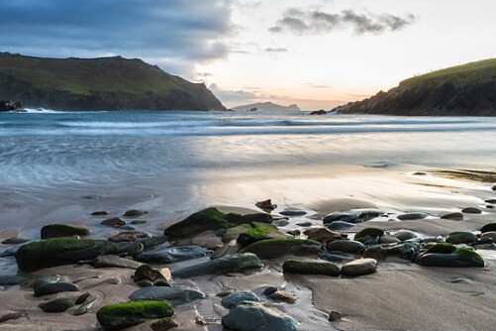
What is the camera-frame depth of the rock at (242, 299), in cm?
419.5
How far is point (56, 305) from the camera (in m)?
4.035
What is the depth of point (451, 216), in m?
7.684
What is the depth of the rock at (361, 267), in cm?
493.0
